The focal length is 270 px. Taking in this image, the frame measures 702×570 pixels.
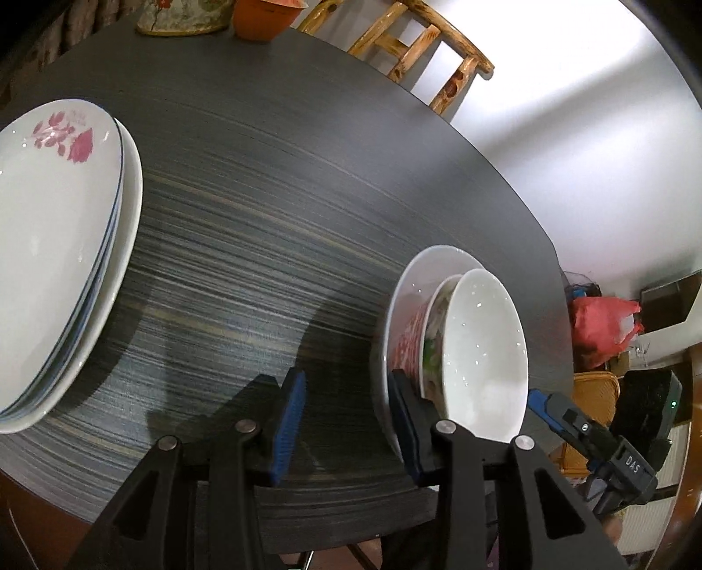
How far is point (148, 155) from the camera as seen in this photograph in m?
0.117

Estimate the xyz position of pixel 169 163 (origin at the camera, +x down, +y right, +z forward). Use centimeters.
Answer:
(-8.8, -11.1, 12.5)

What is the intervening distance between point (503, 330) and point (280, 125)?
22.9cm

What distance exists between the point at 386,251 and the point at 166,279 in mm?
155

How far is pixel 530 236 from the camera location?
19.24 inches

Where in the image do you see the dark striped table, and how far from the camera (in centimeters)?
[272, 211], 15.9 centimeters

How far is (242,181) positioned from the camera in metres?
0.152

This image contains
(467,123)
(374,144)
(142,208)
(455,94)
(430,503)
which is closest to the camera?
(142,208)

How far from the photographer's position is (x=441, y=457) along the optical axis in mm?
67

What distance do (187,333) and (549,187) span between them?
3.213 ft

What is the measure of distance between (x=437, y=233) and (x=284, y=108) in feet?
0.621

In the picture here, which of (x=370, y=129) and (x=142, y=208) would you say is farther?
(x=370, y=129)

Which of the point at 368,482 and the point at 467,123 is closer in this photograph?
the point at 368,482

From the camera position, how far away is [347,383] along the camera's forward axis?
15.7 centimetres

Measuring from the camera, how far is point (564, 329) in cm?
50.9

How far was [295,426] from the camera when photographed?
0.299 feet

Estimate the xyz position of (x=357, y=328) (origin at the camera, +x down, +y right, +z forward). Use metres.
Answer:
(0.016, 0.007, 0.171)

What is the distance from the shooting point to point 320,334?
156mm
